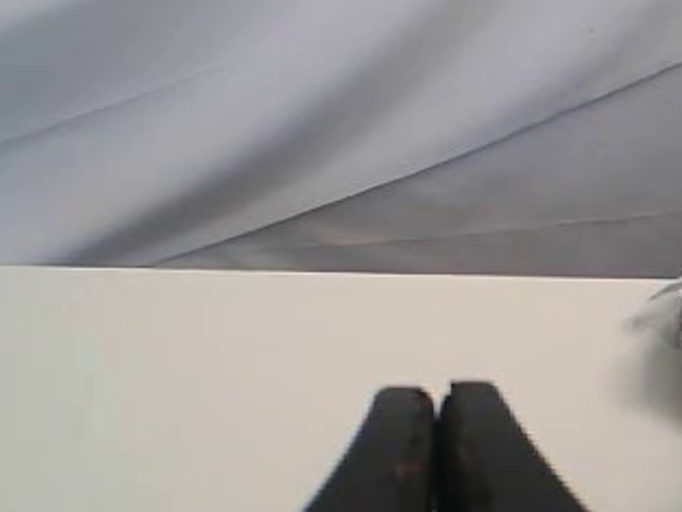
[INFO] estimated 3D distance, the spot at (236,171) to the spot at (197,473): 16.1 inches.
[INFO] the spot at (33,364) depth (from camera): 16.9 inches.
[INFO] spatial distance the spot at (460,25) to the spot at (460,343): 13.6 inches.
